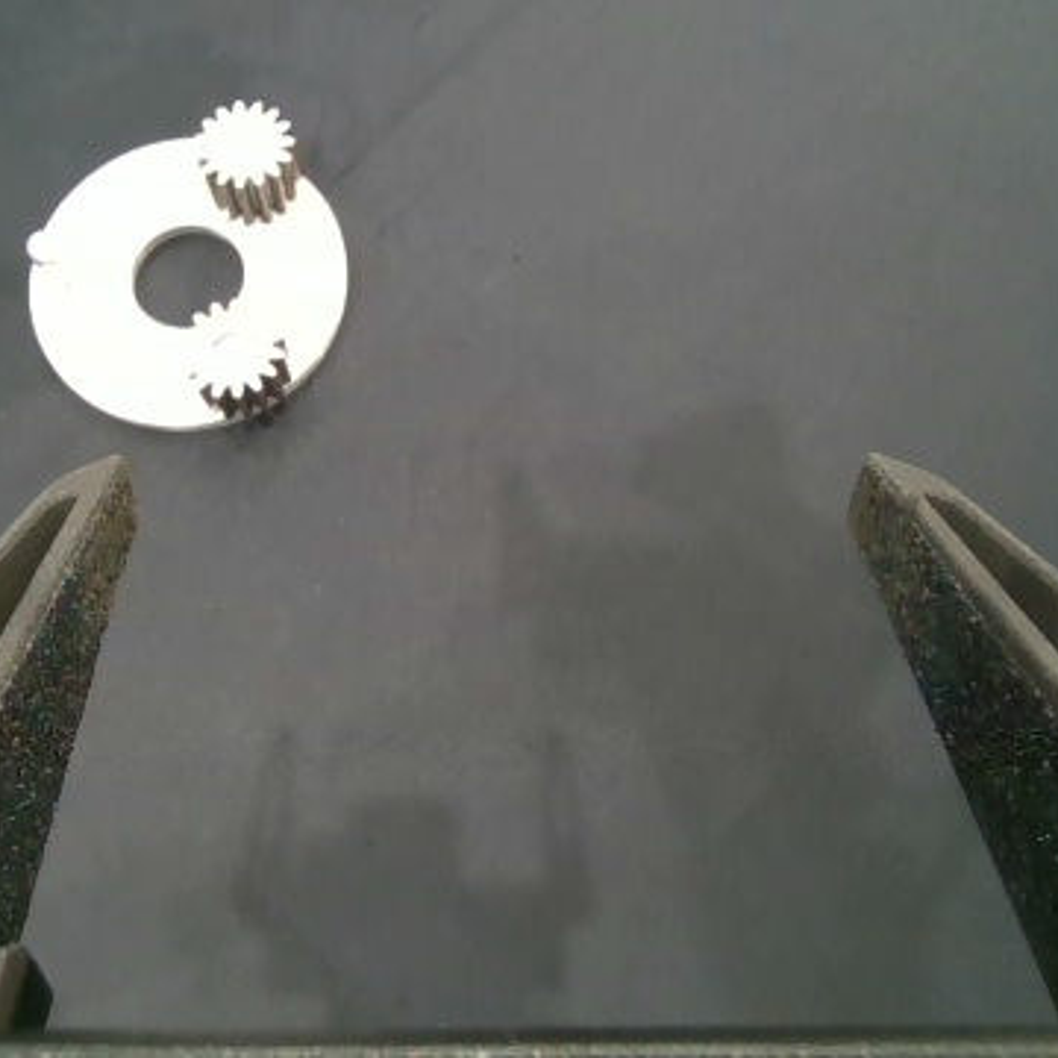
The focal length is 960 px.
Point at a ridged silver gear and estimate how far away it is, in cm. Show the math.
Location: (245, 377)
Opposite edges: (238, 417), (243, 326)
Apparent size = √((243 - 238)² + (417 - 326)²) = 91 px
True size ≈ 3.6 cm
Depth = focal length × true size / apparent size = 960 × 3.6 / 91 = 38.0 cm
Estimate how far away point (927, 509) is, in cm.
10.9
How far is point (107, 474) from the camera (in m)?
0.118
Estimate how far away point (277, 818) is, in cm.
36.2
